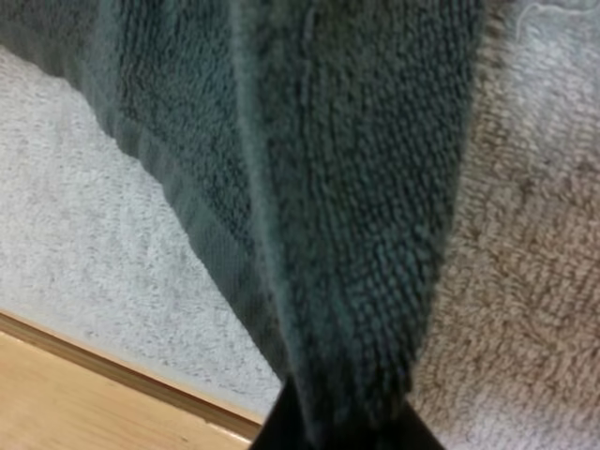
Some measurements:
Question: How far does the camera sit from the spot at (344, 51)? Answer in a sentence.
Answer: Relative to the camera, the spot at (344, 51) sits at a depth of 9.8 centimetres.

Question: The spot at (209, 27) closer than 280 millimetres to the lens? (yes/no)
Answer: yes

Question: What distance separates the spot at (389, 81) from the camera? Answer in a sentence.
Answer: The distance between the lens and the spot at (389, 81) is 10.0 centimetres.

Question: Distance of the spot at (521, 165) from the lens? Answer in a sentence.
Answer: The range from the camera to the spot at (521, 165) is 11.4 centimetres.

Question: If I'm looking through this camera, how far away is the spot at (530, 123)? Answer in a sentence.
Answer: The spot at (530, 123) sits 11.1 centimetres from the camera.

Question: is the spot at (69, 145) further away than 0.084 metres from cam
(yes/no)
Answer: yes

